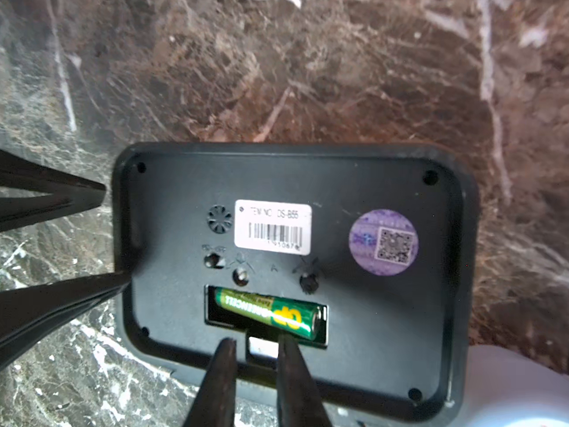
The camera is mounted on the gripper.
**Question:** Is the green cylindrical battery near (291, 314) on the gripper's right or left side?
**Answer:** right

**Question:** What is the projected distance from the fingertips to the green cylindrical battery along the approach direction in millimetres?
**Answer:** about 18 mm

